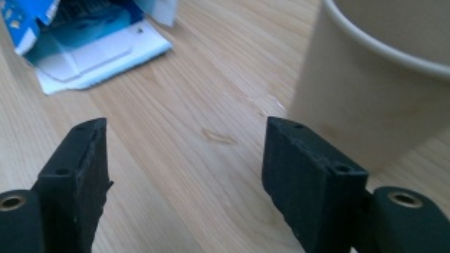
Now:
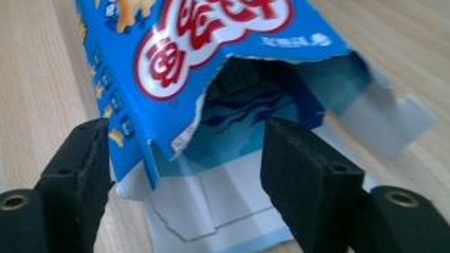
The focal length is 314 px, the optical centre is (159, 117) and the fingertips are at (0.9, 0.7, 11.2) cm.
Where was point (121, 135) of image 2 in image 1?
[17, 22]
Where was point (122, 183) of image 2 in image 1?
[19, 46]
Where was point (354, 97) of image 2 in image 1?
[154, 0]
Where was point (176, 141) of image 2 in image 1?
[48, 11]
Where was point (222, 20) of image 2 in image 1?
out of view
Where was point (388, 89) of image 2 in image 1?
out of view
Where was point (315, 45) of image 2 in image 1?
out of view
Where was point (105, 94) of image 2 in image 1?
[6, 4]
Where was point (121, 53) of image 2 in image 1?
out of view
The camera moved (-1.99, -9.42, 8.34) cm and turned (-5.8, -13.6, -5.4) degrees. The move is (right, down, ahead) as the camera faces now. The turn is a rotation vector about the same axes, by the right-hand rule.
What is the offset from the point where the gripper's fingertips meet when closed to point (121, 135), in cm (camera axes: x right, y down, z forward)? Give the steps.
In image 1: (17, 22)
Lens distortion: small
Corrected for the turn = (17, 22) rotated by (5.8, 13.6, 5.4) degrees = (106, -15)
Shift in y = -15 − 135 = -150 px
Pixels from centre = -15 − 117 = -132 px
Depth = (focal length × move down − pixels from centre × move ahead) ÷ shift = (314 × (-9.42) − (-132) × 8.34) ÷ (-150) = (-2957.88 − (-1100.88)) ÷ (-150) = -1857 ÷ (-150) = 12.4 cm
Right of the camera = (x − centre x) × depth ÷ focal length = (121 − 159) × 12.4 ÷ 314 = -1.5 cm
Down from the camera = (y − centre y) × depth ÷ focal length = (135 − 117) × 12.4 ÷ 314 = 0.7 cm
From the fingertips = (right, down, depth) − fingertips = (-1.5, 0.7, 12.4) − (0.9, 0.7, 11.2) = (-2.4, 0.0, 1.2) cm
Between the fingers? maybe
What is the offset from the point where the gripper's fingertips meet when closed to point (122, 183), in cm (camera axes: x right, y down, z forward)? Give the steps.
In image 1: (19, 46)
Lens distortion: small
Corrected for the turn = (19, 46) rotated by (5.8, 13.6, 5.4) degrees = (107, 9)
Shift in y = 9 − 183 = -174 px
Pixels from centre = 9 − 117 = -108 px
Depth = (focal length × move down − pixels from centre × move ahead) ÷ shift = (314 × (-9.42) − (-108) × 8.34) ÷ (-174) = (-2957.88 − (-900.72)) ÷ (-174) = -2057.16 ÷ (-174) = 11.8 cm
Right of the camera = (x − centre x) × depth ÷ focal length = (122 − 159) × 11.8 ÷ 314 = -1.4 cm
Down from the camera = (y − centre y) × depth ÷ focal length = (183 − 117) × 11.8 ÷ 314 = 2.5 cm
From the fingertips = (right, down, depth) − fingertips = (-1.4, 2.5, 11.8) − (0.9, 0.7, 11.2) = (-2.3, 1.8, 0.6) cm
Between the fingers? no
